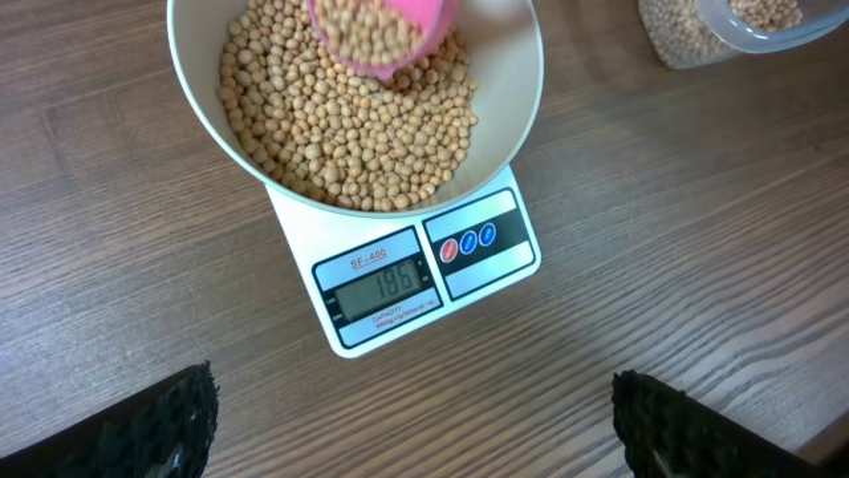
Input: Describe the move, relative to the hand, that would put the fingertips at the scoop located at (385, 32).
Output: Left 1.9 centimeters, then up 7.1 centimeters, then forward 15.6 centimeters.
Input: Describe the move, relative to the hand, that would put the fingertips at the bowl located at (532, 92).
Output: Right 5.4 centimeters, then up 4.3 centimeters, then forward 15.6 centimeters.
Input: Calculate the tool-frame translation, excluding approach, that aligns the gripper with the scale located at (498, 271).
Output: Right 4.8 centimeters, then down 7.3 centimeters.
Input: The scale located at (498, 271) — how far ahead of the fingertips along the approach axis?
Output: 17.8 centimeters.
